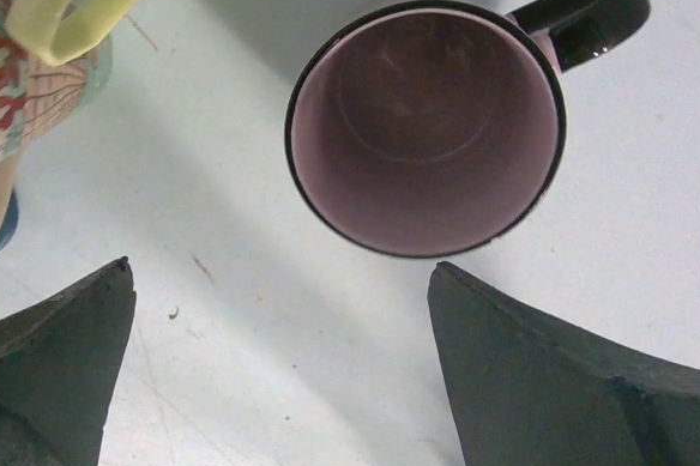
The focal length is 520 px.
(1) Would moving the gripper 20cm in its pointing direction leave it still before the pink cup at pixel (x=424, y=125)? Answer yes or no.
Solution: No
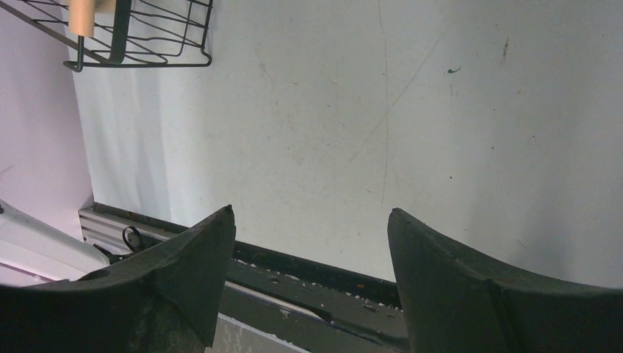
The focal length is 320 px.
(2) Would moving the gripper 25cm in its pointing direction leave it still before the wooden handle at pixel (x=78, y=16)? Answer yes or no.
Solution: No
